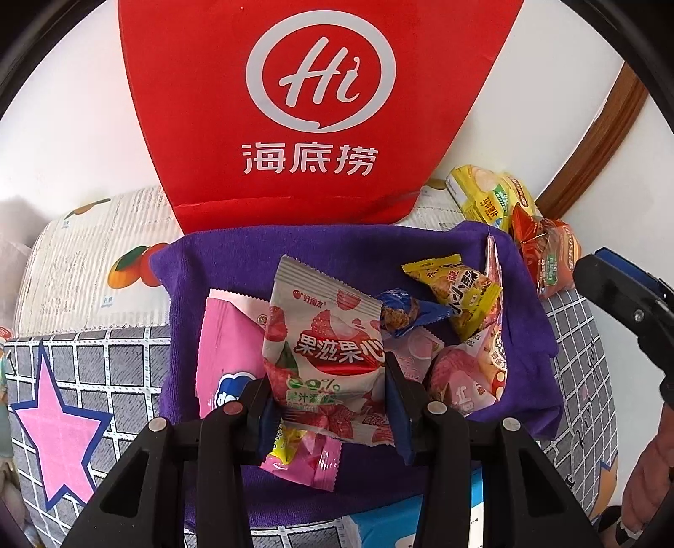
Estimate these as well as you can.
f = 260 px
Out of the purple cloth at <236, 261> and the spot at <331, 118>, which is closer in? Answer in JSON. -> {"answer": "spot at <331, 118>"}
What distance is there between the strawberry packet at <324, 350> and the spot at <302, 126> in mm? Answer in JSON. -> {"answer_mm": 133}
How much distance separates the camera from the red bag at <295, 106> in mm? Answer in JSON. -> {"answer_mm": 122}
